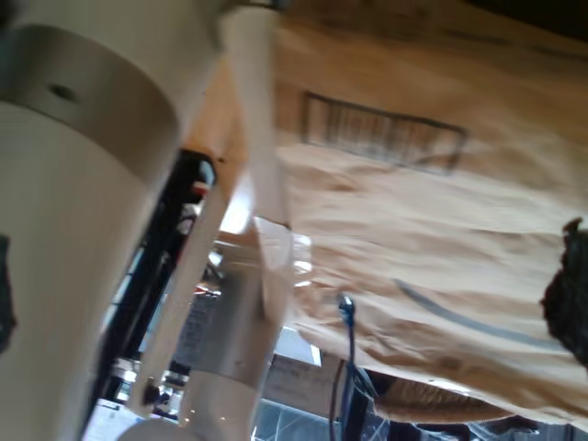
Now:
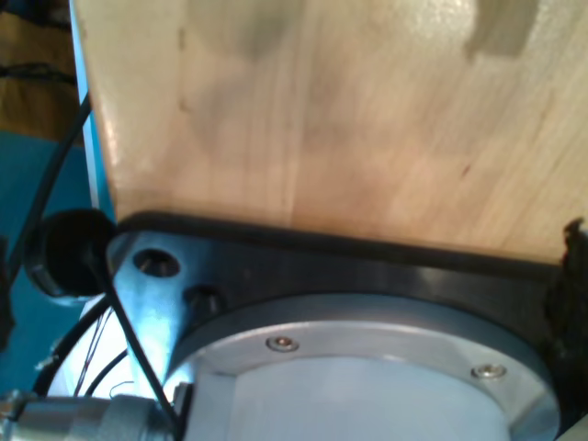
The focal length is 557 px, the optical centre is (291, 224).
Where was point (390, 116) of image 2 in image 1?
out of view
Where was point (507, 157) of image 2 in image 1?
out of view
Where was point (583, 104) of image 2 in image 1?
out of view
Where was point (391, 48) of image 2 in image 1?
out of view
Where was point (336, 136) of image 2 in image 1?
out of view
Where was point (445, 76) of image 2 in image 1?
out of view
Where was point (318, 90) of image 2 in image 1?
out of view
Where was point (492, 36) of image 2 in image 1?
out of view
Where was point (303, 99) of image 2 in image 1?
out of view
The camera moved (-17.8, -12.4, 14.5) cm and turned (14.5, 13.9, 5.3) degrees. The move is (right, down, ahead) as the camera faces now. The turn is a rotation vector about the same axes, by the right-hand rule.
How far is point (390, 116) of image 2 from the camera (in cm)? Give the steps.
Match in image 1: out of view, so can't triangulate
Depth ≈ 11.0 cm
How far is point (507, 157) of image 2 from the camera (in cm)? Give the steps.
Match in image 1: out of view, so can't triangulate
Depth ≈ 11.6 cm
